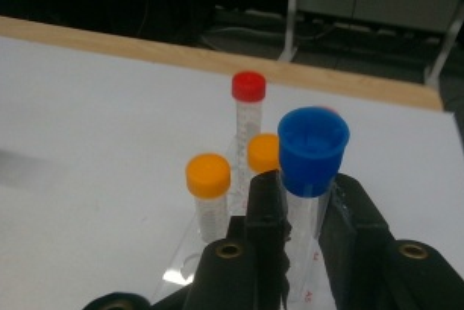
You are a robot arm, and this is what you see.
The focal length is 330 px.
If this photo were mirrored horizontally, which would appear on the right, the orange-capped tube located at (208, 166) or the blue cap located at (313, 128)? Answer in JSON. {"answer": "the orange-capped tube"}
To put a marker next to the blue cap located at (313, 128) on the side farthest from the orange-capped tube, should it go on the left or right of the blue cap located at (313, 128) in the photo? Answer in JSON. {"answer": "right"}
Would the lens need a longer focus distance for the orange-capped tube than for the blue cap located at (313, 128)? Answer in JSON. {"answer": "yes"}
To focus on the blue cap located at (313, 128) instead of the orange-capped tube, should a photographer set the lens farther or nearer? Answer in JSON. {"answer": "nearer"}
